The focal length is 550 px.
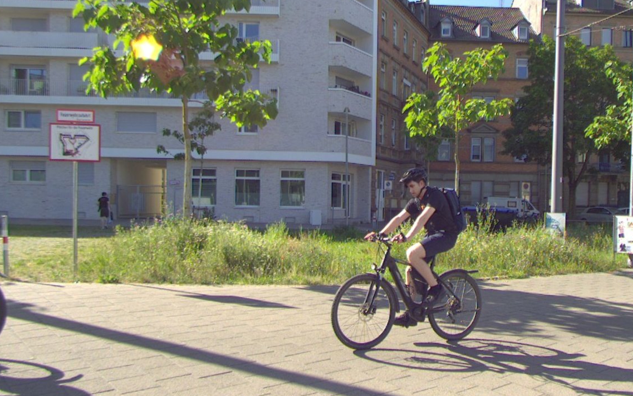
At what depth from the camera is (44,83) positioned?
3426 centimetres

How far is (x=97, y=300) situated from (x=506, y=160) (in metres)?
46.5

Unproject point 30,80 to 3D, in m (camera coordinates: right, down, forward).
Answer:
(-16.94, -6.71, 34.30)

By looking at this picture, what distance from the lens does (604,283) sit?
9914 mm

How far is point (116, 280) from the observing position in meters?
8.72

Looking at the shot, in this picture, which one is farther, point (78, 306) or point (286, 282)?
point (286, 282)

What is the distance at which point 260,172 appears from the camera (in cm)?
3502

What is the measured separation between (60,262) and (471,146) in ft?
141

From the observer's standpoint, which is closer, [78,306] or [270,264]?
[78,306]

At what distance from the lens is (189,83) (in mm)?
9904

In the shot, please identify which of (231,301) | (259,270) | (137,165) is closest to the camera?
(231,301)

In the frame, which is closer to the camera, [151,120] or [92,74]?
[92,74]

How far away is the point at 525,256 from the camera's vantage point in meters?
11.3

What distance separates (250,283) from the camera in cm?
893

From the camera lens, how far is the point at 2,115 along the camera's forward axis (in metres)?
35.0

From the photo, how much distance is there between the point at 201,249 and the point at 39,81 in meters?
30.6

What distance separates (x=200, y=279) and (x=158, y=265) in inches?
47.7

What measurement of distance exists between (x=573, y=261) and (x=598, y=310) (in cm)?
526

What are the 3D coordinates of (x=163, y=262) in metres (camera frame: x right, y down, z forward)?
(-2.73, 1.12, 10.09)

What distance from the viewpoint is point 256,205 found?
35010 millimetres

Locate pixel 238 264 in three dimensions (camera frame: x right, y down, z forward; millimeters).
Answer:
(-1393, 1138, 9935)

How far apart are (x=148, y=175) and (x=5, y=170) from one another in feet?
30.9

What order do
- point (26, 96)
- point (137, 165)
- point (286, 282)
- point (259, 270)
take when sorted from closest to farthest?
point (286, 282) → point (259, 270) → point (26, 96) → point (137, 165)
